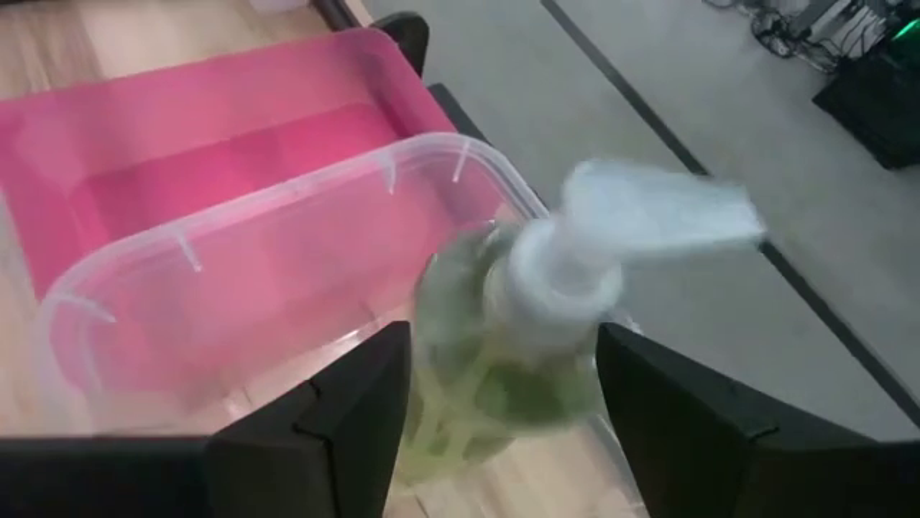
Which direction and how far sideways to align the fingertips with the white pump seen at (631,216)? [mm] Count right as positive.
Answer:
21
